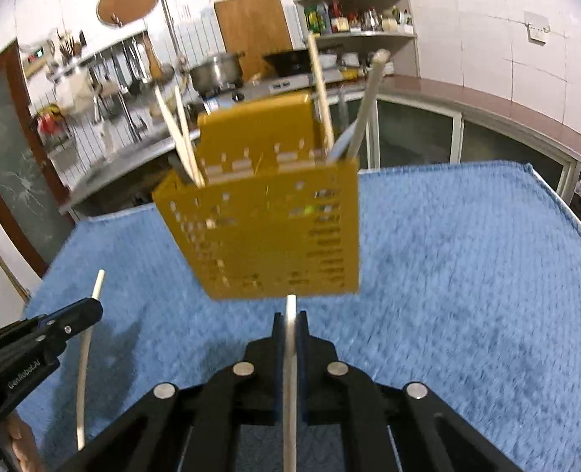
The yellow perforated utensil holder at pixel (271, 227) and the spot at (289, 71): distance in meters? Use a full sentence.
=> The actual distance between the yellow perforated utensil holder at pixel (271, 227) and the spot at (289, 71) is close to 1.270 m.
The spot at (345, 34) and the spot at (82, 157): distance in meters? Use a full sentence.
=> The actual distance between the spot at (345, 34) and the spot at (82, 157) is close to 1.713 m.
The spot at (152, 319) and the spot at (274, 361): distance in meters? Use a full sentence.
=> The actual distance between the spot at (152, 319) and the spot at (274, 361) is close to 0.225 m.
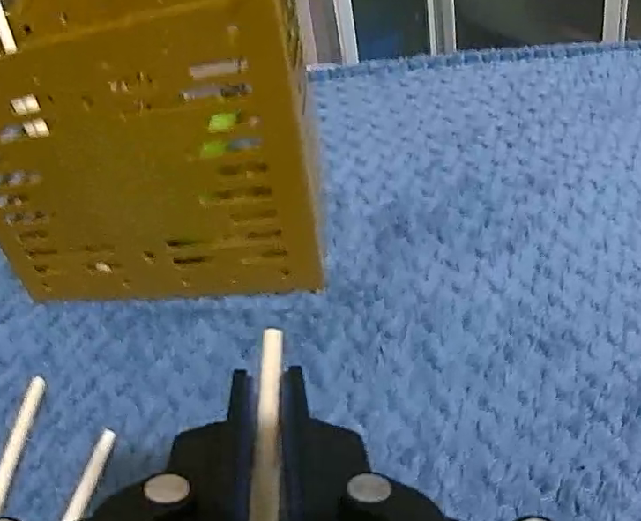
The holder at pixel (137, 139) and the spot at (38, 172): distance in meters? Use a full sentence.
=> The actual distance between the holder at pixel (137, 139) and the spot at (38, 172) is close to 0.050 m.
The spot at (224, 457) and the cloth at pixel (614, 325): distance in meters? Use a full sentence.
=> The actual distance between the spot at (224, 457) and the cloth at pixel (614, 325) is close to 0.183 m.
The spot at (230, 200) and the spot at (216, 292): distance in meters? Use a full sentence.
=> The actual distance between the spot at (230, 200) and the spot at (216, 292) is close to 0.051 m.
